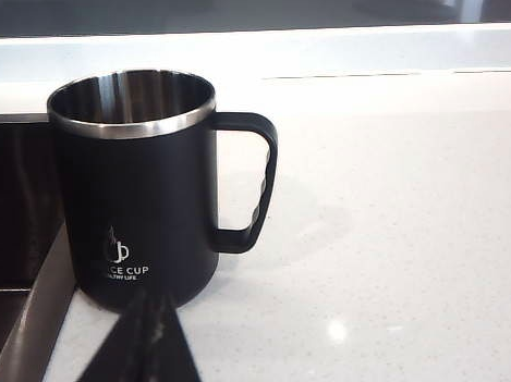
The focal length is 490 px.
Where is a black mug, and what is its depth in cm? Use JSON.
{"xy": [133, 132], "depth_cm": 21.3}
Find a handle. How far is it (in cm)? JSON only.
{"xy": [230, 241], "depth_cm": 26.7}
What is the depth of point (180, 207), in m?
0.23
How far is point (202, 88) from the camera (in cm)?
25.9
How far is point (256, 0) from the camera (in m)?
0.60
